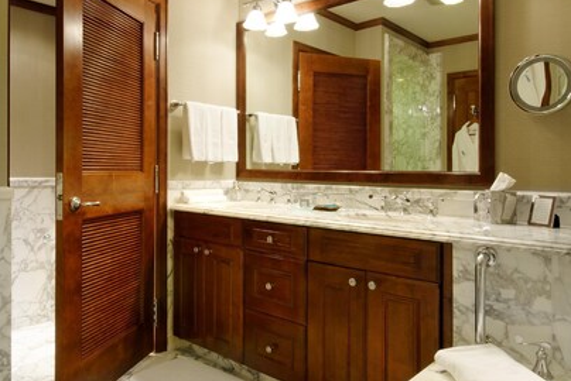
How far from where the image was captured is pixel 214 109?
2.70 m

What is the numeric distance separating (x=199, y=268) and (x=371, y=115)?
1.29 m

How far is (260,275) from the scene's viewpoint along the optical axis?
213 cm

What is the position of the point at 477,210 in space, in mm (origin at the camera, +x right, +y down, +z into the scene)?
(832, 87, 1968)

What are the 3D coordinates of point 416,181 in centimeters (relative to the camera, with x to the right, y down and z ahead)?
(66, -5, 226)

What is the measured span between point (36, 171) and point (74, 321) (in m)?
1.53

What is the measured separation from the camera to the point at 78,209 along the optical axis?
1.79m

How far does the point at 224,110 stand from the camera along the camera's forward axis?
276 cm

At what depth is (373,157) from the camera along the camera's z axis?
2382mm

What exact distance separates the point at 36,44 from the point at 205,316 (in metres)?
2.28

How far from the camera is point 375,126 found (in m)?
2.37

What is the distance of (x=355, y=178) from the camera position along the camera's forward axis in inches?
96.8

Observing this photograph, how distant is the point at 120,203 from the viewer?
2.11 meters

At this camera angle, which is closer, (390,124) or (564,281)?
(564,281)

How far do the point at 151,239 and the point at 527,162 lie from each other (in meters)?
1.92

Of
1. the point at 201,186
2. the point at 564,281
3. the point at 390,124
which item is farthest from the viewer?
the point at 201,186

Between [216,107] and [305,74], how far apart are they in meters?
0.60

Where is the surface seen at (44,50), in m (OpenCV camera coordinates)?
(-1.77, -1.03, 2.93)

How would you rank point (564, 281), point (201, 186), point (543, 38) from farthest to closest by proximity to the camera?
point (201, 186)
point (543, 38)
point (564, 281)

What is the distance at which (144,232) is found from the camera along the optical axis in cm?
235

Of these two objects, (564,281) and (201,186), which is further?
(201,186)

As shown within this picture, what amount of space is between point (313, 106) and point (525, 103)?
43.8 inches

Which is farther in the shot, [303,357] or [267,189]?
[267,189]
